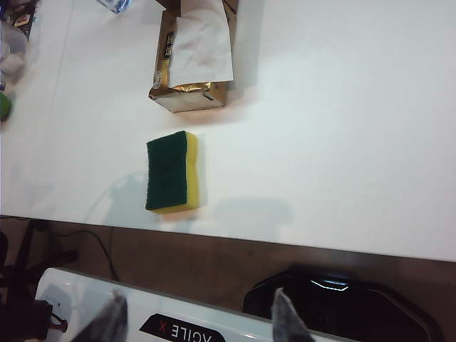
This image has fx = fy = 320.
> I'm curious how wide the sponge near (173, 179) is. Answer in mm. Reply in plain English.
The sponge near (173, 179) measures 68 mm across.
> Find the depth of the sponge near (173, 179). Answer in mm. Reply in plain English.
Seen from the camera, the sponge near (173, 179) lies at a depth of 431 mm.
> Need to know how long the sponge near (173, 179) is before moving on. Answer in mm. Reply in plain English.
Along its longest axis, the sponge near (173, 179) measures 106 mm.
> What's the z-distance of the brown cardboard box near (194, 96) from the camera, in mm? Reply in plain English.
From the viewpoint of this photo, the brown cardboard box near (194, 96) is 426 mm away.
